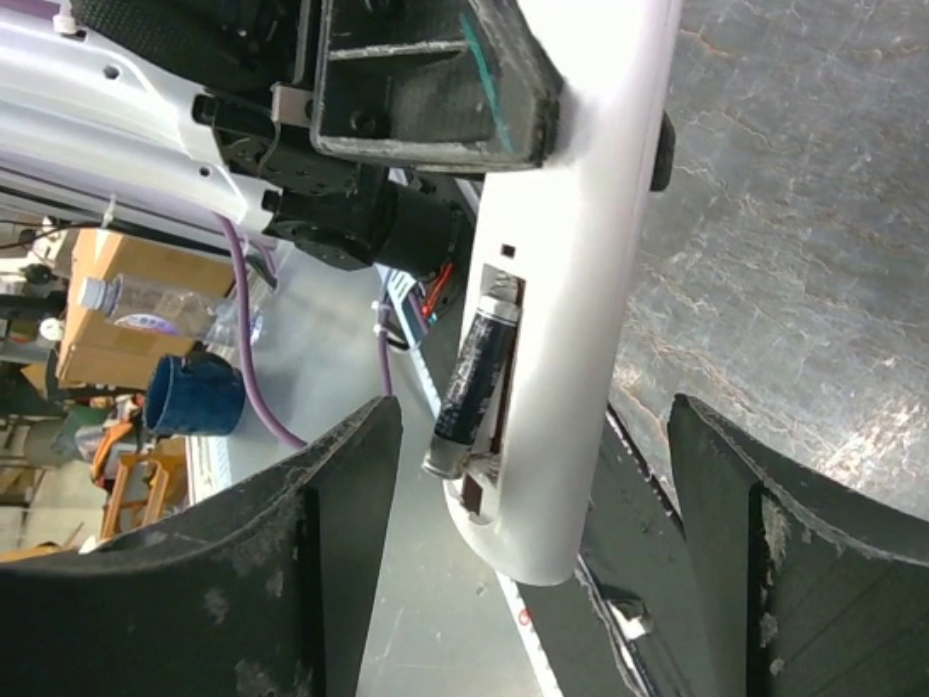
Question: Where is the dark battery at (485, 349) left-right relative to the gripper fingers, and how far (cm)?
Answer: 1.0 centimetres to the left.

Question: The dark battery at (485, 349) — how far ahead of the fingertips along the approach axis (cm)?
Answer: Roughly 0.7 centimetres.

